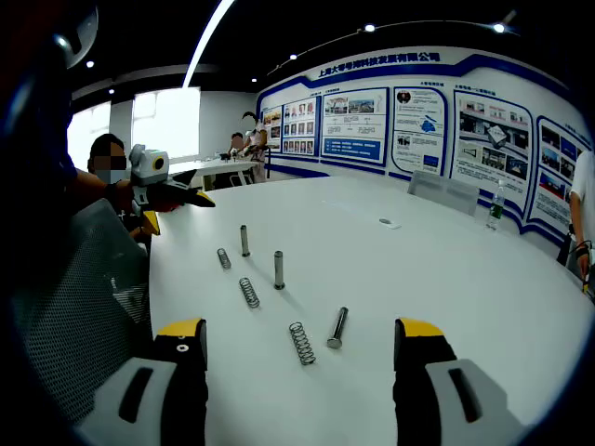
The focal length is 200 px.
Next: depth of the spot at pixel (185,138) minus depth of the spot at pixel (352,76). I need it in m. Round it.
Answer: Approx. 1.5 metres
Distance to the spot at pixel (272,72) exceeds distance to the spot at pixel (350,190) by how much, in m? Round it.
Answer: Approx. 2.5 metres
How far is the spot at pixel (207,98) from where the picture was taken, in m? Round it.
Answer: Approx. 3.5 metres
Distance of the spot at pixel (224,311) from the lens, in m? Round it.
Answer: Approx. 0.2 metres
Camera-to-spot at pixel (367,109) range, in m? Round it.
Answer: Approx. 2.1 metres
